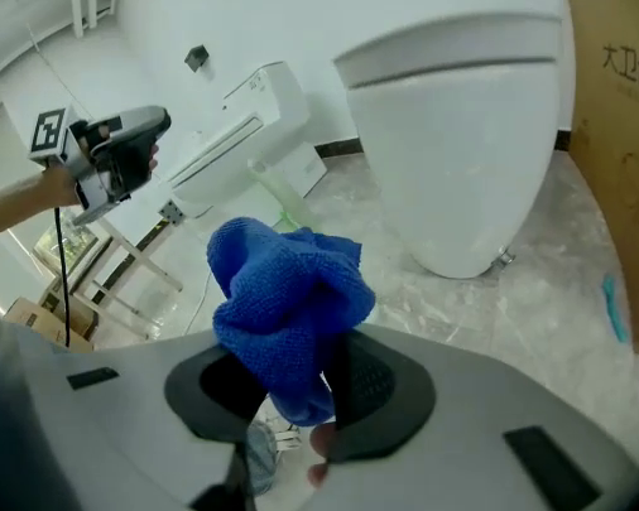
So how far is the spot at pixel (207,334) from the spot at pixel (363,150)? Answer in cm. No need to be exact. Leave out the unit. 114
Give the depth of the spot at pixel (195,211) relative to the camera. Answer in cm. No need to be exact. Leave out the unit. 140
Distance of the spot at pixel (207,334) from the lens? Answer in cm. No need to be exact. Leave out the unit. 8
What's the depth to the spot at pixel (177,269)? Answer in cm. No need to be exact. Leave out the unit. 100
Depth of the spot at pixel (350,197) from the viewer? Answer in cm. No need to be exact. Leave out the unit. 78
How far from the camera would you say the spot at pixel (363,150) is? Answer in cm. No need to be exact. Leave out the unit. 97
Is the spot at pixel (161,252) out past 200 centimeters from the camera? no
